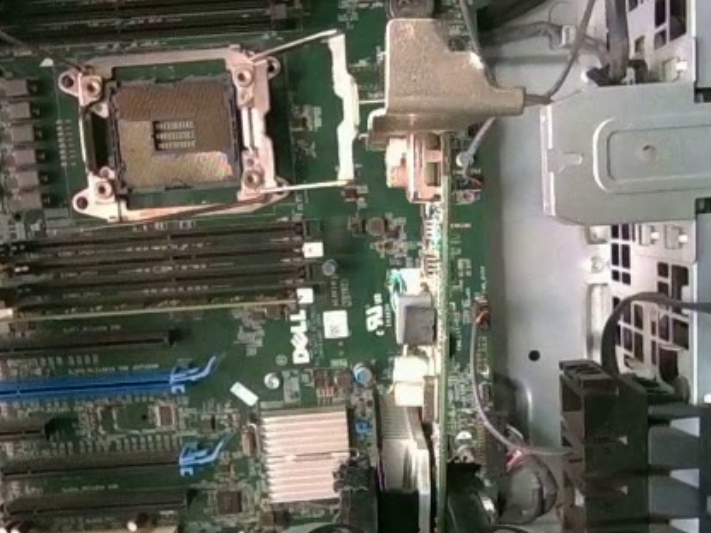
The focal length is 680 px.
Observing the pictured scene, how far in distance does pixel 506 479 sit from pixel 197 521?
6.27 inches

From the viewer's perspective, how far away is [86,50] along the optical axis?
31.7 cm

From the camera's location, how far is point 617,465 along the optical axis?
0.26 metres

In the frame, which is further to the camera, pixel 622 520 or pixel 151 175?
pixel 151 175

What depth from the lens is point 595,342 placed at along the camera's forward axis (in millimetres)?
346

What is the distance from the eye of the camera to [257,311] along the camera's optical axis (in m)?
0.33

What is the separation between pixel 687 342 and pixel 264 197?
193 mm

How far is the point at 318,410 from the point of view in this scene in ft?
1.07

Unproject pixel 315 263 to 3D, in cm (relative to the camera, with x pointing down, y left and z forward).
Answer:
(-0.1, 1.9, 32.4)

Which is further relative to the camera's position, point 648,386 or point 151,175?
point 151,175

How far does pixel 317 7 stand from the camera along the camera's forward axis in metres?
0.32

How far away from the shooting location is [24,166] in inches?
12.59

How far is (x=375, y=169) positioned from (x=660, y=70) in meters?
0.13

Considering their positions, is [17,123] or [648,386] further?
[17,123]

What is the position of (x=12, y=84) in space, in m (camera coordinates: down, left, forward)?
(-0.083, 0.157, 0.313)

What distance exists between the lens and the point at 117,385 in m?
0.33

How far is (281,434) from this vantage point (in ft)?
1.07

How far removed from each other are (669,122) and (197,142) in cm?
20.2

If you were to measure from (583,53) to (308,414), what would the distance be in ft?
0.72

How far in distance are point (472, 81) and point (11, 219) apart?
27.6 cm

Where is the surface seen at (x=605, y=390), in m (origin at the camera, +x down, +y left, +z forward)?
(0.048, -0.097, 0.256)
